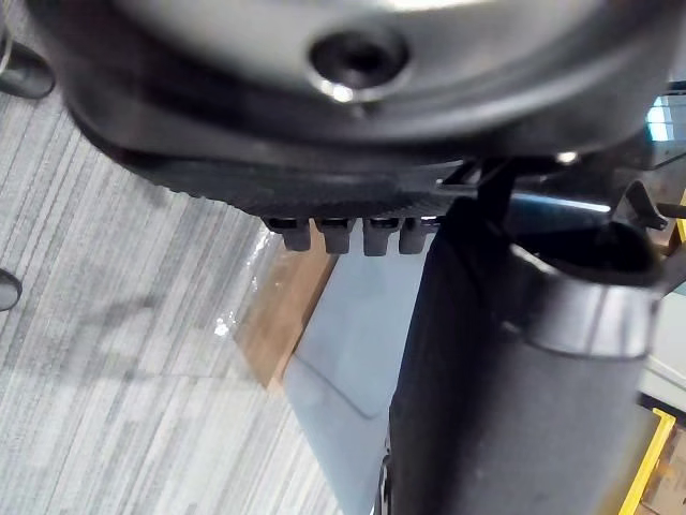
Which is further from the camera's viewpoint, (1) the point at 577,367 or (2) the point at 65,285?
(2) the point at 65,285

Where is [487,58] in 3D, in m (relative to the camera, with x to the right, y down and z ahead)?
(0.015, -0.026, 0.038)

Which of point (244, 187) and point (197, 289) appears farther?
point (197, 289)

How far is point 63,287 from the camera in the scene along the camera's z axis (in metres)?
0.525

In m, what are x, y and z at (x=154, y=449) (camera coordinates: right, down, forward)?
(-0.448, 0.385, 0.704)

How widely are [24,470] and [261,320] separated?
499 mm

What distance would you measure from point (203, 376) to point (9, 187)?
47.0 centimetres

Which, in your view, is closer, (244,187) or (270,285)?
(244,187)

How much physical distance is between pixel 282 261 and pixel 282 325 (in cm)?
13.6

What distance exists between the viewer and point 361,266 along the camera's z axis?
1.726ft

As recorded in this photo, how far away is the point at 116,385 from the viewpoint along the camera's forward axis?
61.6 cm

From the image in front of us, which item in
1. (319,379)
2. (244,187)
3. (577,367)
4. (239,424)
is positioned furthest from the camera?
(239,424)

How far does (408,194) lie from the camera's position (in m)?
0.067

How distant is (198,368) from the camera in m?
0.706

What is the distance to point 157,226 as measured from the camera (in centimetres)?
57.3

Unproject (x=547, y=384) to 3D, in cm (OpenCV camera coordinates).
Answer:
(2.5, 1.5, 4.3)

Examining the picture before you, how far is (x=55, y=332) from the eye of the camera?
1.757 feet

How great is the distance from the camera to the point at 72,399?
0.579 metres

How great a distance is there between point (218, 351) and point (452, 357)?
0.762 meters

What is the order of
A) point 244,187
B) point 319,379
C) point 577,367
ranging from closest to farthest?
point 577,367 → point 244,187 → point 319,379

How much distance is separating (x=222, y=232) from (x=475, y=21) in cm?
67.2

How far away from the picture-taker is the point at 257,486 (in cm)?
96.4
